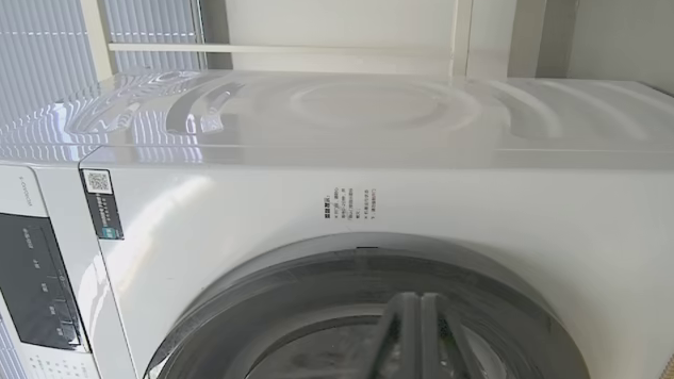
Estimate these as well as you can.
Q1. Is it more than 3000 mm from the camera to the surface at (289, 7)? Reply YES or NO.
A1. NO

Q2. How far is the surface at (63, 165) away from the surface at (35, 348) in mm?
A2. 212 mm

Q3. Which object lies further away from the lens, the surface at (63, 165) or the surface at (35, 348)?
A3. The surface at (35, 348)

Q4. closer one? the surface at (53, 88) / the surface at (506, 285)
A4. The surface at (506, 285)

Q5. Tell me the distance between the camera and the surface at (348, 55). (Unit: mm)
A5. 1263 mm

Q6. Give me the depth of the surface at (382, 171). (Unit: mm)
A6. 446 mm

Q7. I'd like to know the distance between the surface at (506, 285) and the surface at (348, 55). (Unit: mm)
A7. 928 mm

